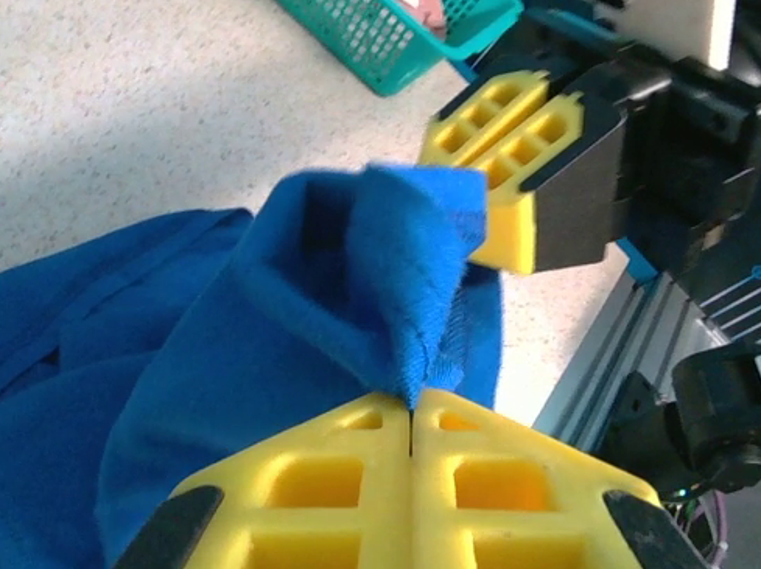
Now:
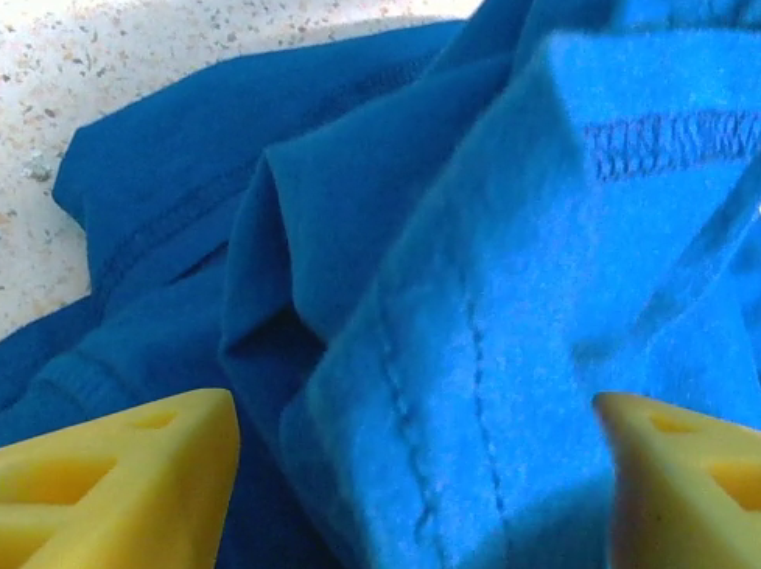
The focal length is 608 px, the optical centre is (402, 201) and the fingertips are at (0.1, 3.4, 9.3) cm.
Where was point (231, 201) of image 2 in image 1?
[18, 352]
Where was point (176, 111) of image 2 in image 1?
out of view
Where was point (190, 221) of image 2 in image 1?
out of view
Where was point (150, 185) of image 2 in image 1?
out of view
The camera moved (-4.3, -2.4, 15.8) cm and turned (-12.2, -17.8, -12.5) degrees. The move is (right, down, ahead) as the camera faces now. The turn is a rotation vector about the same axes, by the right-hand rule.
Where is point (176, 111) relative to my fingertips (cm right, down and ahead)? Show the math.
In image 1: out of view, so can't triangulate
Depth by eye ~ 17.8 cm
Right of the camera = (x - centre x) * depth / focal length = (176 - 402) * 17.8 / 608 = -6.6 cm
Down from the camera = (y - centre y) * depth / focal length = (111 - 201) * 17.8 / 608 = -2.6 cm
From the fingertips = (right, down, depth) - fingertips = (-6.6, -2.6, 17.8) - (0.1, 3.4, 9.3) = (-6.7, -6.0, 8.5) cm
If I closed now, would that point be between the fingertips? no
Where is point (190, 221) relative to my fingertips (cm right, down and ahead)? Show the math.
In image 1: out of view, so can't triangulate
Depth by eye ~ 16.0 cm
Right of the camera = (x - centre x) * depth / focal length = (190 - 402) * 16.0 / 608 = -5.6 cm
Down from the camera = (y - centre y) * depth / focal length = (221 - 201) * 16.0 / 608 = 0.5 cm
From the fingertips = (right, down, depth) - fingertips = (-5.6, 0.5, 16.0) - (0.1, 3.4, 9.3) = (-5.7, -2.9, 6.7) cm
If I closed now, would that point be between the fingertips? no
